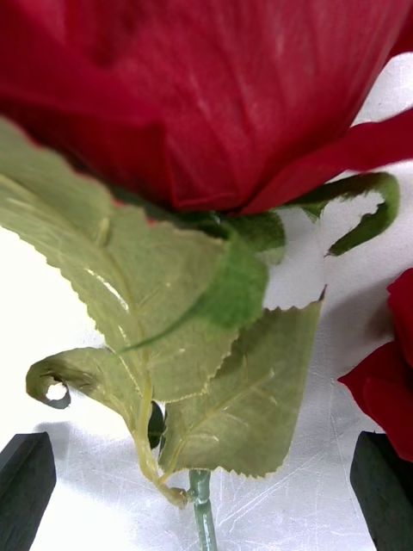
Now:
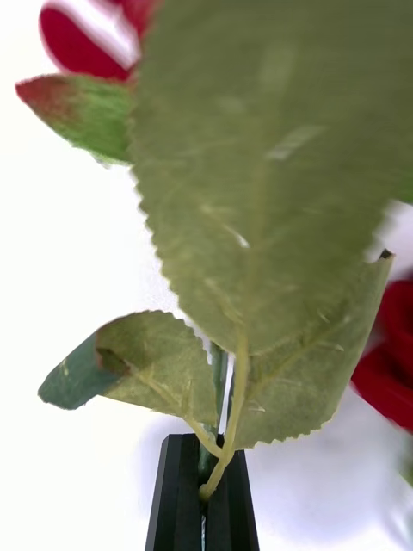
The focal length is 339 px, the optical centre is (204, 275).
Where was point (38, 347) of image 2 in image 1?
out of view
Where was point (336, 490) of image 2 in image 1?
[332, 512]
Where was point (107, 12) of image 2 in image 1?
out of view
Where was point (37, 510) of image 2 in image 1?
out of view
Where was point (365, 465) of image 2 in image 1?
hidden
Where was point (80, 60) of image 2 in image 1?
out of view
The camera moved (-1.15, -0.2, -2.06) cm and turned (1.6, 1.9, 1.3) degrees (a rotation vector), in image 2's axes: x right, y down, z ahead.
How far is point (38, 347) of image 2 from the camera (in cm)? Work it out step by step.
Same point in image 1: out of view, so can't triangulate
Depth by eye ≈ 11.4 cm
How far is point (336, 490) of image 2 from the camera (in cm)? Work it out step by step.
Same point in image 1: (332, 512)
Lens distortion: too large to triangulate
Depth by eye ≈ 14.1 cm
